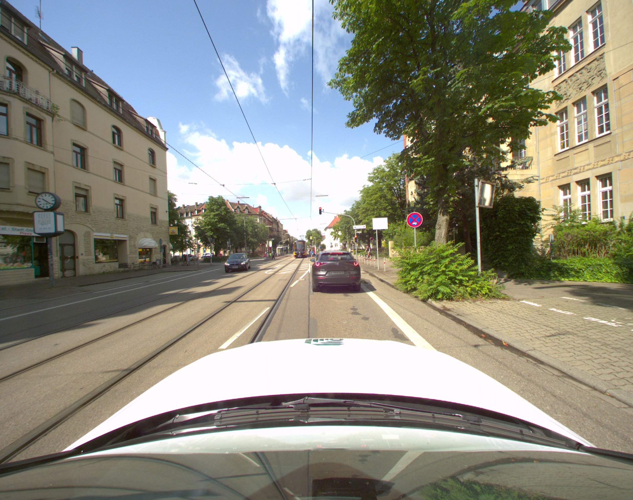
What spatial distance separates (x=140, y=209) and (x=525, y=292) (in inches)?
1271

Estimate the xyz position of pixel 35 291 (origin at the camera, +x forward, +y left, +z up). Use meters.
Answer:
(12.15, 14.65, -2.16)

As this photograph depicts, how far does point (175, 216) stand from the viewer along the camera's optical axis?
38351mm

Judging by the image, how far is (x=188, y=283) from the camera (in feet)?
44.1

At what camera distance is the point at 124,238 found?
23.3 meters

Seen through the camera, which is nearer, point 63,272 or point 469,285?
point 469,285

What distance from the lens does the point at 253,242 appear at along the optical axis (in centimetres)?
6658

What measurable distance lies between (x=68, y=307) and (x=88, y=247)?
15.8 meters

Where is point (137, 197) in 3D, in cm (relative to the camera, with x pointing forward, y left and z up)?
(2544, 1970, 539)

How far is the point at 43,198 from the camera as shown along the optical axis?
41.6 feet

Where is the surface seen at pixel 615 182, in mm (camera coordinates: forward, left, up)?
(10603, -13204, 2931)

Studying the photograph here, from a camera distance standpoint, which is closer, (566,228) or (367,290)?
(367,290)

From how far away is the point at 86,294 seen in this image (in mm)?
11764

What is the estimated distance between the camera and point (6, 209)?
13.7 metres

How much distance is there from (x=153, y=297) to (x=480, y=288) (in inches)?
435

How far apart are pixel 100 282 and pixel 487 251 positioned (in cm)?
2216

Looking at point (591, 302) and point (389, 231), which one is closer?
point (591, 302)

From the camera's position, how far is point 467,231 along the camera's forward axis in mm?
13187

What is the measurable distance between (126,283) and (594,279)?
2359 cm

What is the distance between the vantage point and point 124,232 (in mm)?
23397

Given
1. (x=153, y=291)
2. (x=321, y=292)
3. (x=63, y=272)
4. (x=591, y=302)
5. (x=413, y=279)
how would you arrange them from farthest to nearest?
(x=63, y=272) → (x=153, y=291) → (x=321, y=292) → (x=413, y=279) → (x=591, y=302)

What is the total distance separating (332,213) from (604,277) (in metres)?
22.4

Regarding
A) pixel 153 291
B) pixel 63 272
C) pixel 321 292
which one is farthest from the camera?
pixel 63 272
